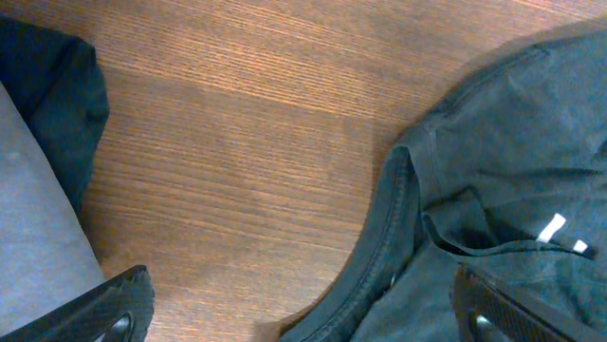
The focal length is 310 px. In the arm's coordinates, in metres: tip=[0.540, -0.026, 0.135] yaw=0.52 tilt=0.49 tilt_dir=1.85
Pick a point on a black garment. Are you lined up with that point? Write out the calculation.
Black garment: at (51, 77)
Where the gripper would land: (279, 220)
Offset right in the image ≈ -0.129 m
Offset up in the image ≈ 0.087 m
Image right, in the arm's axes = (cos(yaw), sin(yaw)) = (cos(0.52), sin(0.52)) = (0.868, 0.497)
Image up, in the arm's axes = (-sin(yaw), cos(yaw)) = (-0.497, 0.868)
Move = offset right * image right + offset up * image up = -0.129 * (0.868, 0.497) + 0.087 * (-0.497, 0.868) = (-0.155, 0.011) m
Goal = tip + move = (0.540, -0.026) + (-0.155, 0.011) = (0.385, -0.015) m
Length of the move = sqrt((-0.155)^2 + 0.011^2) = 0.155 m
Lined up (within 0.02 m)? 0.155 >= 0.02, so no
